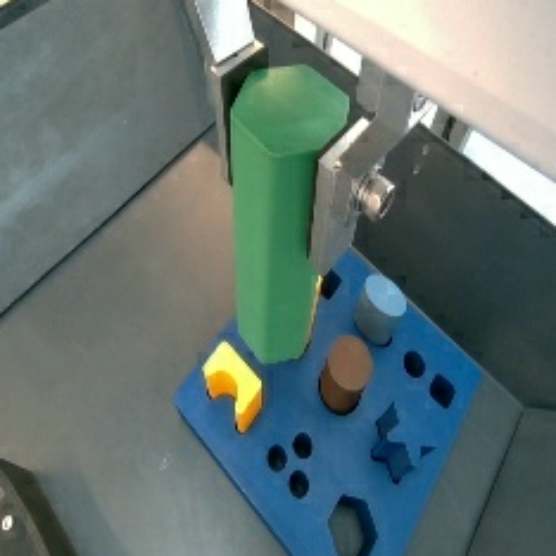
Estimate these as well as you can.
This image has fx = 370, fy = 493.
<question>How far away from the viewer does the surface at (x=386, y=110) sit?</question>
<answer>0.103 metres.</answer>
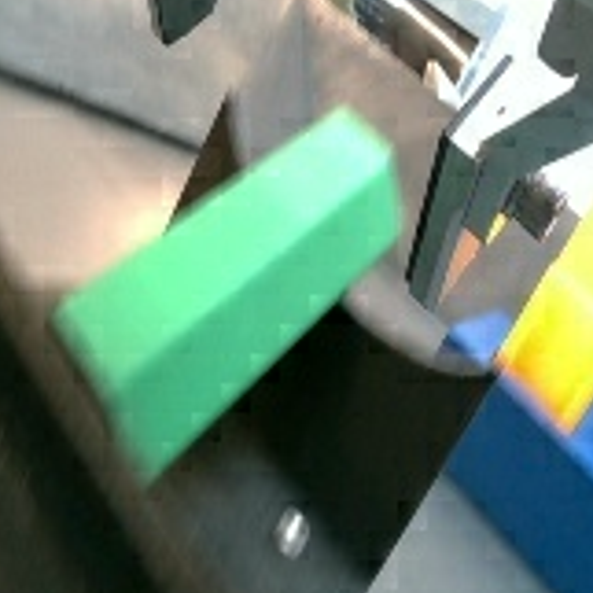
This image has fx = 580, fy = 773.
<question>How far away from the viewer does the surface at (x=329, y=583) sit?</question>
<answer>0.176 metres.</answer>
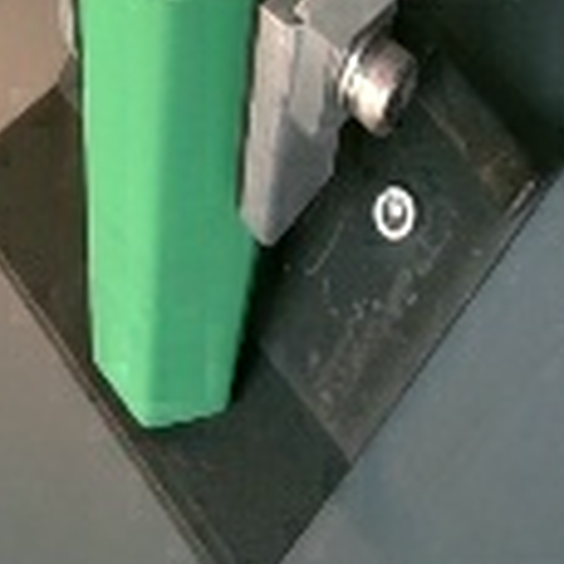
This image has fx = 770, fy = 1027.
<question>How far away from the viewer does the surface at (x=198, y=213) sit?</question>
<answer>0.141 metres.</answer>
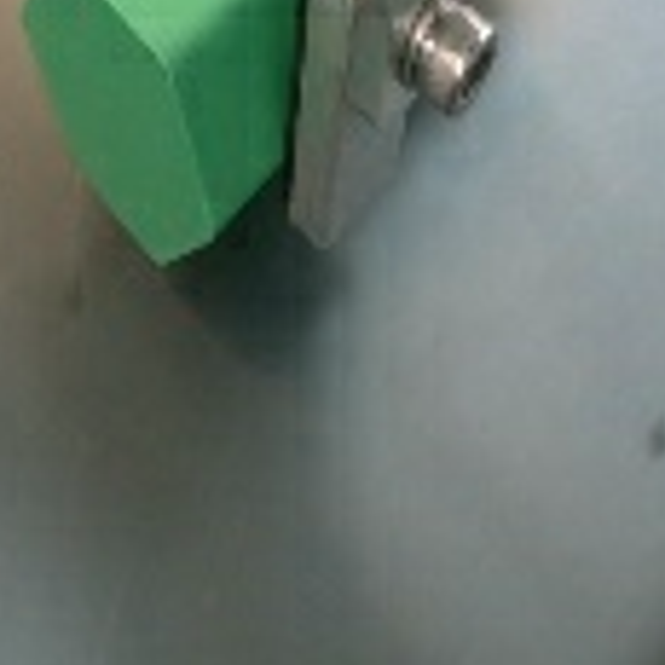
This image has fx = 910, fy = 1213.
<question>How far away from the viewer does the surface at (x=471, y=534) sit?</question>
<answer>0.143 metres.</answer>
